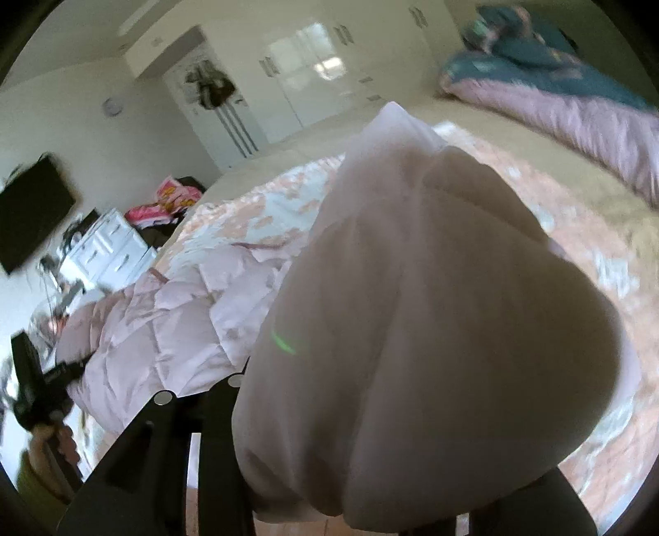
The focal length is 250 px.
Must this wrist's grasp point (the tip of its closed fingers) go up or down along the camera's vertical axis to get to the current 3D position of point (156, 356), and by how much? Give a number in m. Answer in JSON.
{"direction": "down", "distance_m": 0.043}

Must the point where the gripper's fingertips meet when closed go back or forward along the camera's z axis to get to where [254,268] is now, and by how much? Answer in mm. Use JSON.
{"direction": "forward", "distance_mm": 115}

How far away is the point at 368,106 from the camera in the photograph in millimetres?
1280

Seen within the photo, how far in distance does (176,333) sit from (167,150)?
9.905 ft

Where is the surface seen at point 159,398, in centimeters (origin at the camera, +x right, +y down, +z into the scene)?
(-5.8, 4.4, 6.4)

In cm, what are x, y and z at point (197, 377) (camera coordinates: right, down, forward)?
(-9.5, 7.7, 15.4)

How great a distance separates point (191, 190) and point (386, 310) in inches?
96.32

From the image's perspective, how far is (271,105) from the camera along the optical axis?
2.160 metres

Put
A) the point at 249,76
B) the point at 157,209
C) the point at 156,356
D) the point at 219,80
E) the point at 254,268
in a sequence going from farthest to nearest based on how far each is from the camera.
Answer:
the point at 219,80, the point at 249,76, the point at 157,209, the point at 254,268, the point at 156,356

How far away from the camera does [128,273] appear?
1.262 metres

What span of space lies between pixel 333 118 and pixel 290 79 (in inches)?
47.19

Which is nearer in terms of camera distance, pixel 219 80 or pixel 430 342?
pixel 430 342

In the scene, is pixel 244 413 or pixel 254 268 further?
pixel 254 268

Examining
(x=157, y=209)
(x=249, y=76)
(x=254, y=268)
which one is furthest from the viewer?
(x=249, y=76)

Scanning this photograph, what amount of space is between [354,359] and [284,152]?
121.4cm

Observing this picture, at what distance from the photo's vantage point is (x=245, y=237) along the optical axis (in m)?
0.561

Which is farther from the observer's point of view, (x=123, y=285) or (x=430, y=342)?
(x=123, y=285)

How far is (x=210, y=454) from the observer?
0.152ft

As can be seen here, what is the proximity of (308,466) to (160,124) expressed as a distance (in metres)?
3.362

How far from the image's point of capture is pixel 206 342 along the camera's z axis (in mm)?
178

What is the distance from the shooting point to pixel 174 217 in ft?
5.600

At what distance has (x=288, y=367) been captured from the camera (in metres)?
0.073

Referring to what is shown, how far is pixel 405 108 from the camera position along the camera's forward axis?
0.963 meters

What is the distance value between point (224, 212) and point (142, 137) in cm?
230.0

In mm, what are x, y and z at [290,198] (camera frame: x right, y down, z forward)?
(-96, -182, 616)

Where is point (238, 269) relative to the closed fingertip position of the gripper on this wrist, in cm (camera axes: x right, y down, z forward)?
(-9.8, -3.8, 13.1)

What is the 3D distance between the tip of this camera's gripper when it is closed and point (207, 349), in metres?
0.105
